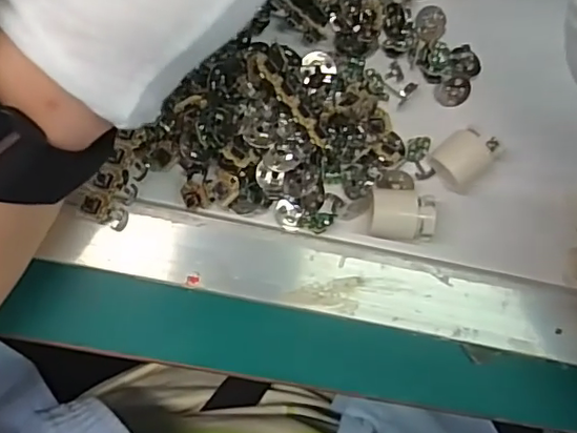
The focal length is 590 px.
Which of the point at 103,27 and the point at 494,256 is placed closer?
the point at 103,27

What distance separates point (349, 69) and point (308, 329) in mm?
207

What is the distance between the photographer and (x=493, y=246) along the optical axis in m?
0.277

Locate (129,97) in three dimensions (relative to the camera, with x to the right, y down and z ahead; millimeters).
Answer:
(-39, -29, 140)

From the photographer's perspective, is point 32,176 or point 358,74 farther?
point 358,74

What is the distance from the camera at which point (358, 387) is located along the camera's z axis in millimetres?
405

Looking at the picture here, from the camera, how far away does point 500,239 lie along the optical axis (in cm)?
27.8

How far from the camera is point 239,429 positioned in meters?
0.312

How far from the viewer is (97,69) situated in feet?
0.433

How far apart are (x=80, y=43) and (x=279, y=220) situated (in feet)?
0.471

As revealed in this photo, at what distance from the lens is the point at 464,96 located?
27.1 centimetres

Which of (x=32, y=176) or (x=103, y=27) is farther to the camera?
(x=32, y=176)

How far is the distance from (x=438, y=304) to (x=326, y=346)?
0.558 feet

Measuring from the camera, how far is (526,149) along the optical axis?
0.274 metres

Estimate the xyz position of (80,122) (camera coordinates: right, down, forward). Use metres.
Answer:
(-0.055, -0.025, 0.149)

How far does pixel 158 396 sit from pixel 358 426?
12.5 centimetres

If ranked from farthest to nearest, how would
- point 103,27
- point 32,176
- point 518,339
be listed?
1. point 518,339
2. point 32,176
3. point 103,27

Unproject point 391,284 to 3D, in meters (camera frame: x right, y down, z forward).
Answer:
(0.041, 0.026, 0.247)

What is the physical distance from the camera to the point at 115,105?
5.49 inches

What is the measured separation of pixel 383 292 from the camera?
0.813 feet

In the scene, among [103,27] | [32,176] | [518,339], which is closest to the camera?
[103,27]

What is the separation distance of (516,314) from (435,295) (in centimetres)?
3.5
